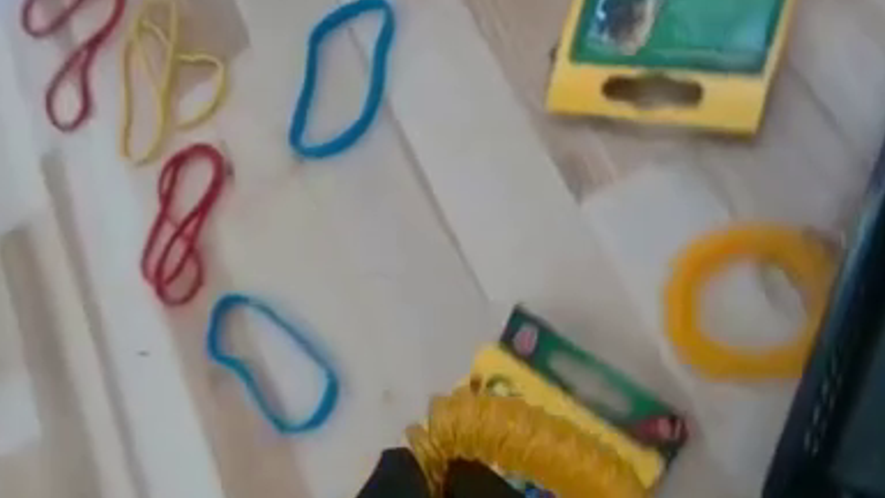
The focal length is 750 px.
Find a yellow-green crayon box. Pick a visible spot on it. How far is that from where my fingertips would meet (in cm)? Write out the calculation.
Where the fingertips would meet: at (432, 482), depth ~ 10.9 cm
Yellow-green crayon box: at (669, 51), depth ~ 24.6 cm
Ahead = object depth - fingertip depth = 24.6 - 10.9 = 13.7 cm
Right of the fingertips ~ 9.2 cm
Down from the fingertips ~ -11.9 cm
Total distance = sqrt(ahead**2 + right**2 + down**2) = sqrt(13.7**2 + 9.2**2 + (-11.9)**2) = 20.3 cm
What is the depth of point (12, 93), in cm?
40.8
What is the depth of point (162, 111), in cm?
35.6
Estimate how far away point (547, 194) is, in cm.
26.9
